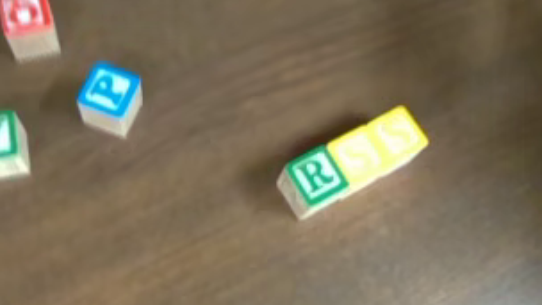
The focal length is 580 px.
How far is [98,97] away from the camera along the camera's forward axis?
1.148ft

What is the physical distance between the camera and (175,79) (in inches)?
15.65

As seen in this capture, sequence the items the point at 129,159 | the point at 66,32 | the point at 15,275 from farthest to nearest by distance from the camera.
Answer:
the point at 66,32 → the point at 129,159 → the point at 15,275

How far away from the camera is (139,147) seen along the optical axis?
0.374 meters

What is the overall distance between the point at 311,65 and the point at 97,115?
0.156 metres

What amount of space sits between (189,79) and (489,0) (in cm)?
24.9

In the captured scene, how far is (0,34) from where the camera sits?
38.8cm

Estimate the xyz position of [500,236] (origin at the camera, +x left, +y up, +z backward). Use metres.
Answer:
(-0.152, -0.056, -0.393)

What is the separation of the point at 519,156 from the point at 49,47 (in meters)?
0.334

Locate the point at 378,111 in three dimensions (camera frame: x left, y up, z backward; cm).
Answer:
(-7.5, 2.9, -41.4)

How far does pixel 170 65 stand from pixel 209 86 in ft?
0.103

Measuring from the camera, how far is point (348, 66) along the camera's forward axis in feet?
1.391

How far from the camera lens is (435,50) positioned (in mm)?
442

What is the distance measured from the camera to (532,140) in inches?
16.74

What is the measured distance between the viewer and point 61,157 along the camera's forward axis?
1.191ft

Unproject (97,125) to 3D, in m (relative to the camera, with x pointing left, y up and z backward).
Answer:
(0.113, 0.017, -0.371)

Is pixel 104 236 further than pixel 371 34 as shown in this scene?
No

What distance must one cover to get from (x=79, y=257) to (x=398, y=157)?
0.205m

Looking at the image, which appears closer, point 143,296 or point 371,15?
point 143,296

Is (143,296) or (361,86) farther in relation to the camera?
(361,86)

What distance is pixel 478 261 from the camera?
1.258 feet

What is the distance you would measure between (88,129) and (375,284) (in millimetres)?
209

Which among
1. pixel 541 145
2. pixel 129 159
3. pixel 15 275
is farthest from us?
pixel 541 145
